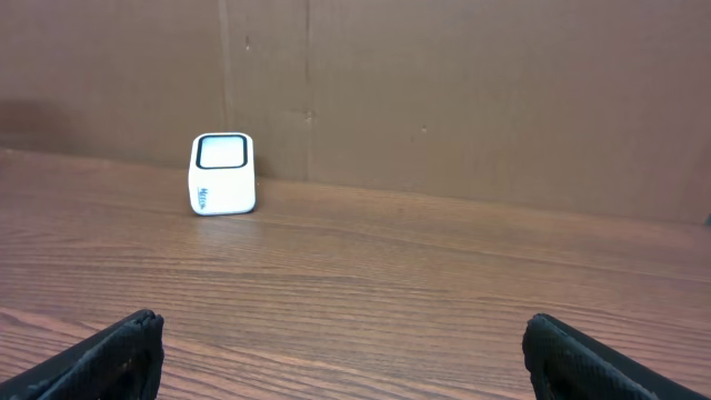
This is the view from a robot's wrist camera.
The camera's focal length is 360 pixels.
Kindly provide the distance between the spot at (678,343) and the spot at (428,63).
(a) 20 cm (b) 44 cm (c) 97 cm
(b) 44 cm
checking depth order, the spot at (322,63) or the spot at (678,343) nearer the camera?
(a) the spot at (678,343) (b) the spot at (322,63)
(a) the spot at (678,343)
How far is the spot at (428,63) from me, looking through this camera?
(a) 105 cm (b) 54 cm
(b) 54 cm
What's the as-the-crow-flies distance from the spot at (29,186) to the spot at (322,63)?
(a) 100 cm (b) 51 cm
(b) 51 cm
Which of the spot at (163,37) and the spot at (184,356) is the camera farther from?
(a) the spot at (184,356) (b) the spot at (163,37)
(b) the spot at (163,37)
dist the spot at (184,356) to the spot at (163,37)?
(a) 52 cm (b) 81 cm
(a) 52 cm
